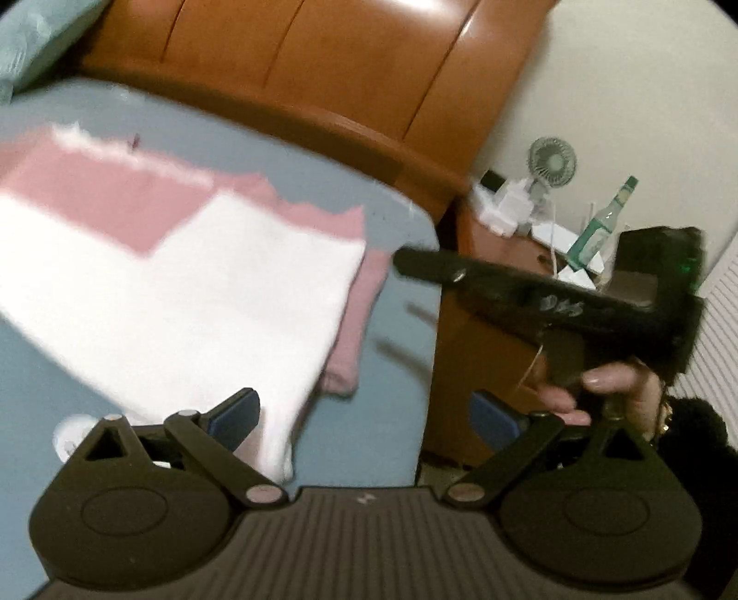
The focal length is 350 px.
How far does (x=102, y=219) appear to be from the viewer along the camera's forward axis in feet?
0.67

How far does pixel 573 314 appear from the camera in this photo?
0.15 meters

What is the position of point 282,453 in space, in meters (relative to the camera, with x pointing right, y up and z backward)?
(-0.042, -0.071, -0.158)

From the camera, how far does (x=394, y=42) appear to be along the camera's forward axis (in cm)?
41.1

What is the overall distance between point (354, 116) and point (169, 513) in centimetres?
55.1

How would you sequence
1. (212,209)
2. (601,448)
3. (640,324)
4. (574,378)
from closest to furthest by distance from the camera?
(601,448)
(640,324)
(574,378)
(212,209)

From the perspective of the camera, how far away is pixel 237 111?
1.600 feet

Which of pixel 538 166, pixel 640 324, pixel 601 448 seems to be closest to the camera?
pixel 601 448

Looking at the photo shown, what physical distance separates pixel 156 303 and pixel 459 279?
0.571 ft

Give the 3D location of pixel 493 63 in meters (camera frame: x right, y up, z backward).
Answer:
(0.200, 0.389, -0.409)

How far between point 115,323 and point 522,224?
580 mm

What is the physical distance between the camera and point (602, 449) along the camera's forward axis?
0.219 ft

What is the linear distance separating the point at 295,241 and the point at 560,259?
0.54 metres

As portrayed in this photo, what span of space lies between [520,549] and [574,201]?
0.79 meters

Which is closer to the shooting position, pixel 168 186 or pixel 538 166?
pixel 168 186

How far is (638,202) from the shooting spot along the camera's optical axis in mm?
588

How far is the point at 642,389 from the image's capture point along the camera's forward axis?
172 millimetres

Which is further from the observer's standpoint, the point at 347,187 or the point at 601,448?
the point at 347,187

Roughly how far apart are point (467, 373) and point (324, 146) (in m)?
0.43

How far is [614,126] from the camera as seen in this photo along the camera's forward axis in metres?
0.51

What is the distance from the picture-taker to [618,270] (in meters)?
0.20

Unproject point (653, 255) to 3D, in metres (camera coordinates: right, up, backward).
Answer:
(0.178, 0.035, -0.155)
